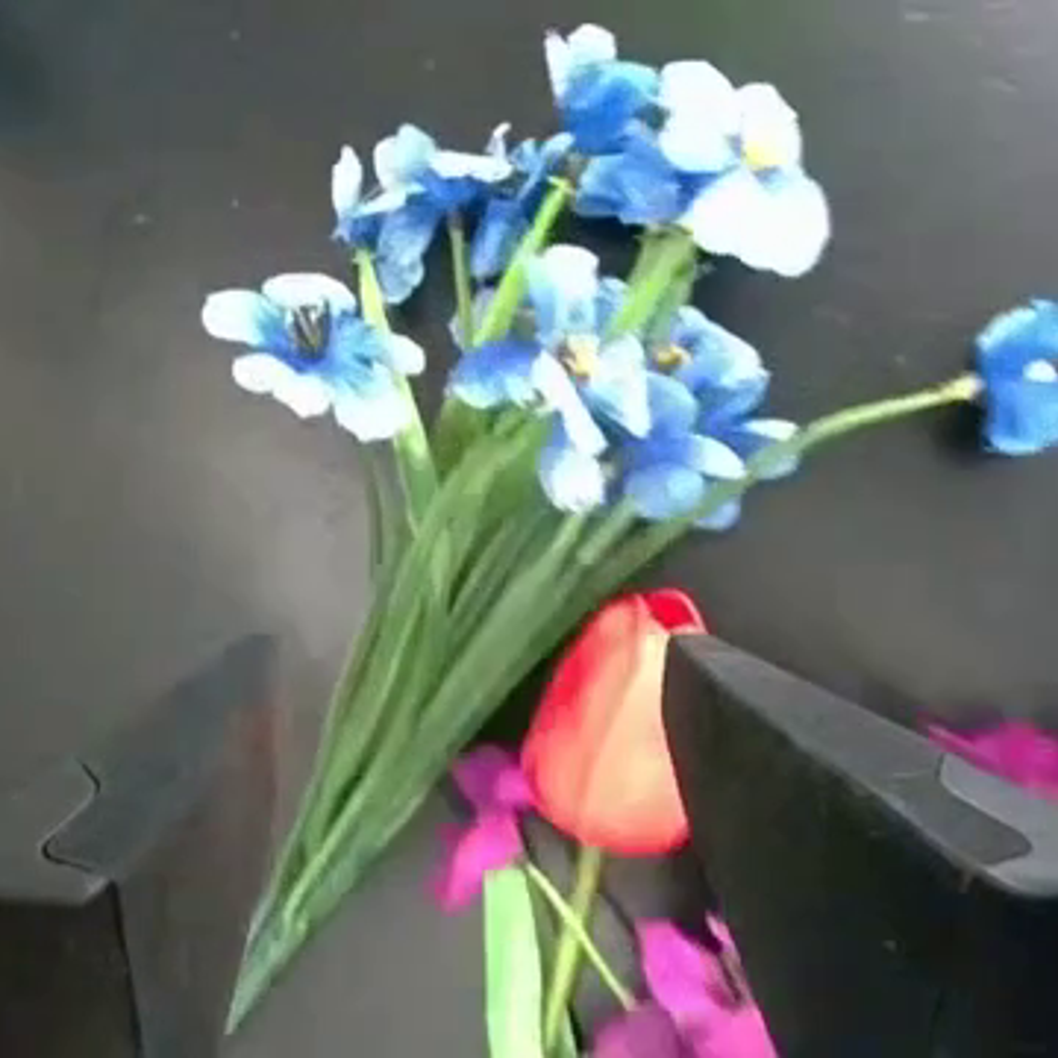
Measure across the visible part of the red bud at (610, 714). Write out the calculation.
True size ≈ 4.5 cm
Edges: (601, 846), (619, 600)
Apparent size = sqrt((619 - 601)^2 + (846 - 600)^2) = 247 px
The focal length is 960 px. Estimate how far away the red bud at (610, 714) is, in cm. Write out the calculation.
Depth = focal length * true size / apparent size = 960 * 4.5 / 247 = 17.5 cm
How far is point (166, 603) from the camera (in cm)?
21.9
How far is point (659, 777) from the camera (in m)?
0.168
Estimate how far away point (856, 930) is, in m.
0.071
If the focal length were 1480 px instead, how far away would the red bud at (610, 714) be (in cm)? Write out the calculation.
Depth = focal length * true size / apparent size = 1480 * 4.5 / 247 = 27.0 cm
